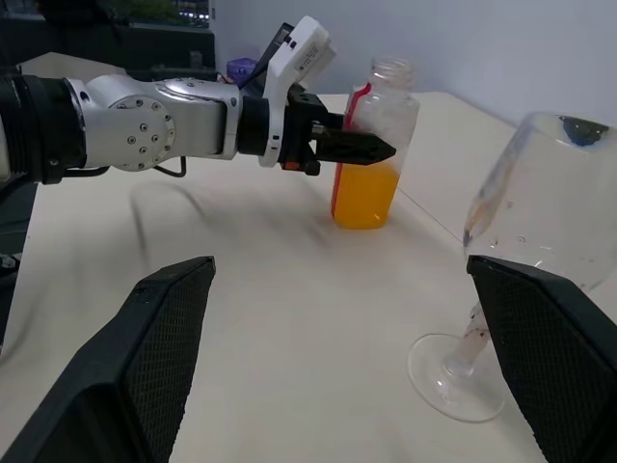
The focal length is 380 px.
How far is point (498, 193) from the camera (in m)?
0.182
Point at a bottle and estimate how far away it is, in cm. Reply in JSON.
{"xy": [382, 108], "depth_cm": 31.1}
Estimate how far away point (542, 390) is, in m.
0.073
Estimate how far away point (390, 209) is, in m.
0.421
